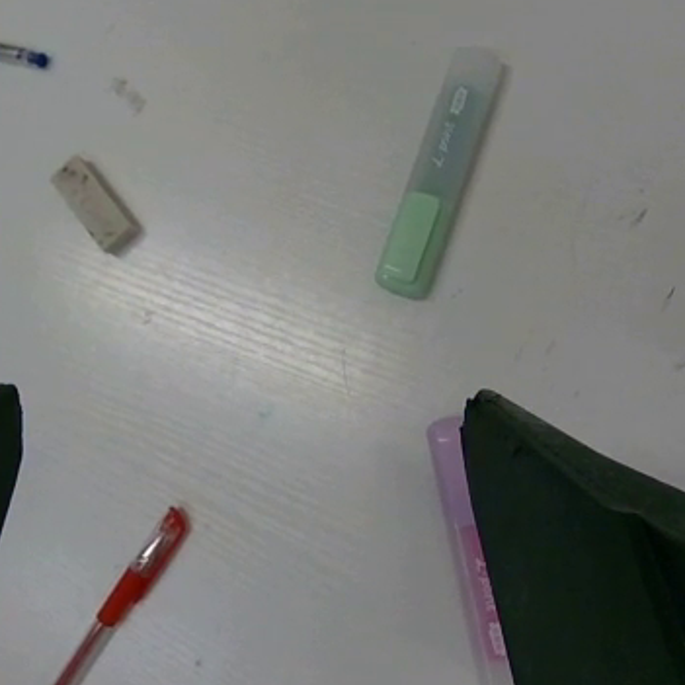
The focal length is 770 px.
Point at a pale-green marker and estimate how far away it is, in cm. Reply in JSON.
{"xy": [467, 98], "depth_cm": 34.7}
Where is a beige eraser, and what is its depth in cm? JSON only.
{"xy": [84, 190], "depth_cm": 40.0}
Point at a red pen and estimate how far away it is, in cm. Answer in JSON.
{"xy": [170, 531], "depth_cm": 36.6}
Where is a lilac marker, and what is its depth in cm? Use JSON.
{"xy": [443, 434], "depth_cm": 33.0}
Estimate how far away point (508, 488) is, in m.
0.120
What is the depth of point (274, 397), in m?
0.364
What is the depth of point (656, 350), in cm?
31.9
